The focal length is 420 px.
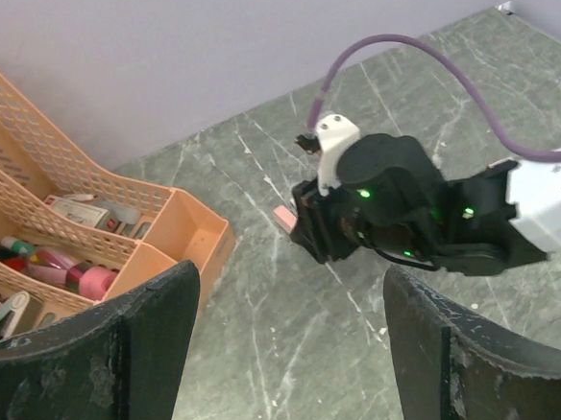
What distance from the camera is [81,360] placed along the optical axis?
0.073 meters

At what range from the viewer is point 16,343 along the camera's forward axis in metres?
0.077

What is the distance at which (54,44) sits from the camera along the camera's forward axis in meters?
0.548

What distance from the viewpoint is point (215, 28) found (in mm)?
623

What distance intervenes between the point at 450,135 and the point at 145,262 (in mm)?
480

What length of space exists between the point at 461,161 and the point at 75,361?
61.7 centimetres

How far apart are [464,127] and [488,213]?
380 millimetres

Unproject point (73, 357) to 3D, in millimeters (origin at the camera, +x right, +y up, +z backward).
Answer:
(-35, -25, -71)

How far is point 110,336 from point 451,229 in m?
0.310

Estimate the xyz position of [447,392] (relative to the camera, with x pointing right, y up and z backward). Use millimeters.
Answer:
(33, -36, -79)

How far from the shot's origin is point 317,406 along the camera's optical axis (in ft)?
1.417

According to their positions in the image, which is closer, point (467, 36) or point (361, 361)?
point (361, 361)

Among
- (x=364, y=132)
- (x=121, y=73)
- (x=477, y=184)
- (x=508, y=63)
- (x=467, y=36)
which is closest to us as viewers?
(x=477, y=184)

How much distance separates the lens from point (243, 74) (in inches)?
27.31

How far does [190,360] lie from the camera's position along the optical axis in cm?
48.5

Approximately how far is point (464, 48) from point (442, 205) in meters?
0.560

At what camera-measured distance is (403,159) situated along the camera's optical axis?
0.313 metres

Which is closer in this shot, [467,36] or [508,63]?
[508,63]

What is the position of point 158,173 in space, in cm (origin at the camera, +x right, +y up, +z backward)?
(-19.4, 5.9, -67.7)

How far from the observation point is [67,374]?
0.069m

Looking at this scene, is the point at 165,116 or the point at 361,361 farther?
the point at 165,116

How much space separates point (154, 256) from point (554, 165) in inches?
16.35

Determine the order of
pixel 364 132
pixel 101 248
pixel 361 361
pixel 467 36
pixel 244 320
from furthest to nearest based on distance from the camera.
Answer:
pixel 467 36 → pixel 364 132 → pixel 101 248 → pixel 244 320 → pixel 361 361
